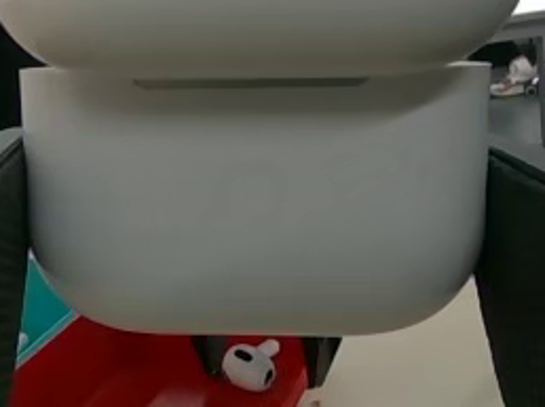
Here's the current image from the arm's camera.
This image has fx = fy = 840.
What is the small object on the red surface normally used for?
listening to audio
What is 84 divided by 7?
84 divided by 7 is 12.
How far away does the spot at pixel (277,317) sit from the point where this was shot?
91 millimeters.
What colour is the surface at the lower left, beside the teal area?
The surface there is red.
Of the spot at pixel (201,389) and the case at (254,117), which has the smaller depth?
The case at (254,117).
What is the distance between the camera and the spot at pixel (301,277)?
88 millimeters.
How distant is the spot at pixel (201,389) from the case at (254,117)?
274 millimeters.
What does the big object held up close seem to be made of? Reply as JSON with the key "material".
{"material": "plastic"}
